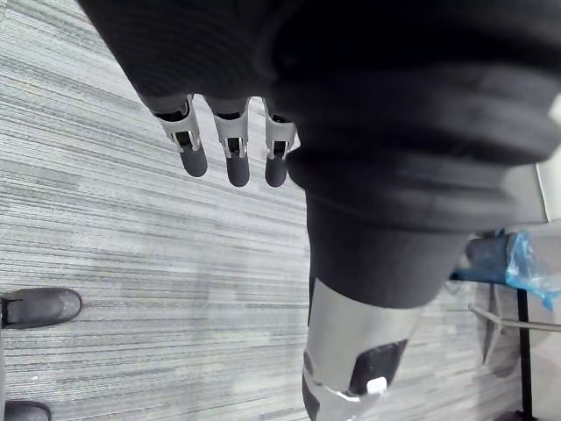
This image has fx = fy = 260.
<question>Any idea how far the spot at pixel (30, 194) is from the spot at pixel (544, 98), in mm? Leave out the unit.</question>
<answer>646</answer>
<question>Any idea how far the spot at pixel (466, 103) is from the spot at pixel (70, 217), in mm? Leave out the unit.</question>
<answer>616</answer>
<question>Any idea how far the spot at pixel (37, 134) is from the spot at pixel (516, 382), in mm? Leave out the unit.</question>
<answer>2475</answer>
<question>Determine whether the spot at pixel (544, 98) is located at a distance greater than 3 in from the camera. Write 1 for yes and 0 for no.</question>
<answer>0</answer>
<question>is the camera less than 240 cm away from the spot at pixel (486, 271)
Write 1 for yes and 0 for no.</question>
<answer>1</answer>
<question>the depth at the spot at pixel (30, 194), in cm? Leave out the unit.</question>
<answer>46.1</answer>
